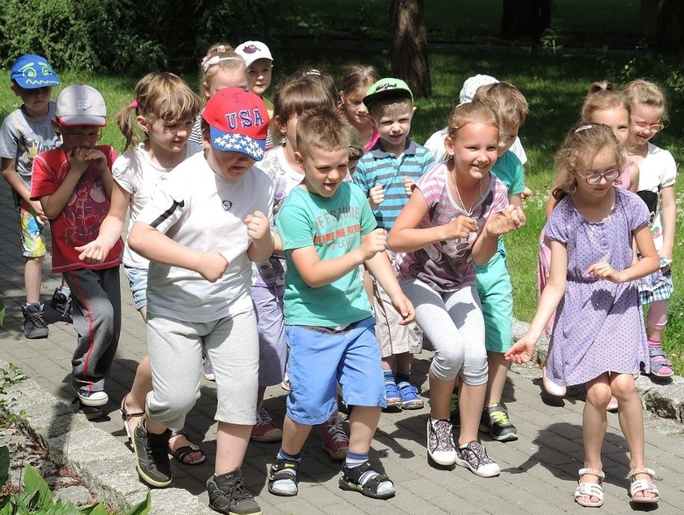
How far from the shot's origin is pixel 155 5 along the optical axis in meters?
17.9

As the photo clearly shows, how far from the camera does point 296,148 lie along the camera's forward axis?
5230 mm

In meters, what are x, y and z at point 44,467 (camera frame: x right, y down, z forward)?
(-1.43, 1.01, 5.10)

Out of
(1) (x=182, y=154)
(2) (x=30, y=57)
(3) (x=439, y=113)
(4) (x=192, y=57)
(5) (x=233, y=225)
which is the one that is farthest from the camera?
(4) (x=192, y=57)

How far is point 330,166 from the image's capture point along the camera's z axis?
4718mm

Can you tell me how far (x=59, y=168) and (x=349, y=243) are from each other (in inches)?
74.8

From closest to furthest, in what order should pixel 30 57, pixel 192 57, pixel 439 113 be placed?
pixel 30 57
pixel 439 113
pixel 192 57

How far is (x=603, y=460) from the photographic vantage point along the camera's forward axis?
530cm

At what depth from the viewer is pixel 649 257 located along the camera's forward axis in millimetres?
4847

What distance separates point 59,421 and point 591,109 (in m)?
3.28

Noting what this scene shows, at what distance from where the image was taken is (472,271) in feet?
17.4

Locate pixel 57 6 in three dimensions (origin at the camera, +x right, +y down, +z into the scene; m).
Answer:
(-4.78, -4.21, 17.73)

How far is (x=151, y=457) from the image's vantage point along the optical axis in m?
4.80

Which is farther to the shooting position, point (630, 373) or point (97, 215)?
point (97, 215)

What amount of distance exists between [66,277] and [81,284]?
0.33ft

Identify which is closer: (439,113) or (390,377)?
(390,377)

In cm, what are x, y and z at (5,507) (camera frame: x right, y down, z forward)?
(-131, 98, 414)

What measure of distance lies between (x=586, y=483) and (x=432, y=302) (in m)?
1.11

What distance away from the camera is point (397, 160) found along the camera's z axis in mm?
5801

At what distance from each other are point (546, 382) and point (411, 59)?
10.8 metres

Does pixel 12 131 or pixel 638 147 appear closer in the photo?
pixel 638 147

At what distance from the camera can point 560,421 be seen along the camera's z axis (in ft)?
19.1

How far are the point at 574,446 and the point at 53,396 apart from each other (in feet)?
9.08
